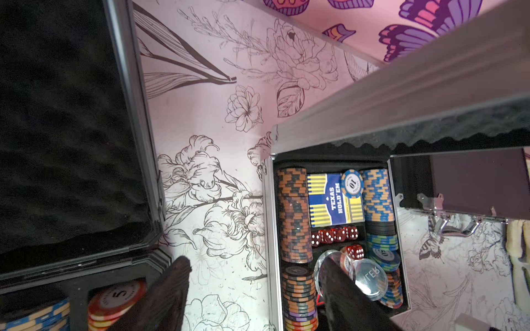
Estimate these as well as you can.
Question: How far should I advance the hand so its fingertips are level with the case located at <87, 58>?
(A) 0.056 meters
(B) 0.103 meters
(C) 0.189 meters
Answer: A

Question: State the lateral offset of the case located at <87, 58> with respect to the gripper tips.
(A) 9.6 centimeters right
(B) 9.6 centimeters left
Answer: B

